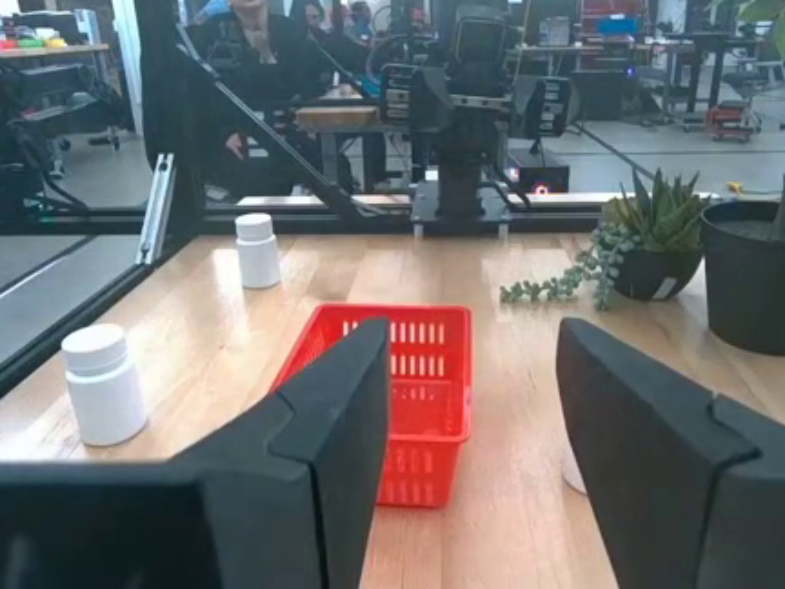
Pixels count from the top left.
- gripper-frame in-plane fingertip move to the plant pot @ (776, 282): right by 25.5 cm; down by 11.0 cm
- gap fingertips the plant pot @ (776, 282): 41.1 cm
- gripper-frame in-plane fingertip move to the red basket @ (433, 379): right by 0.1 cm; down by 16.8 cm
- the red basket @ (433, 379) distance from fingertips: 31.4 cm
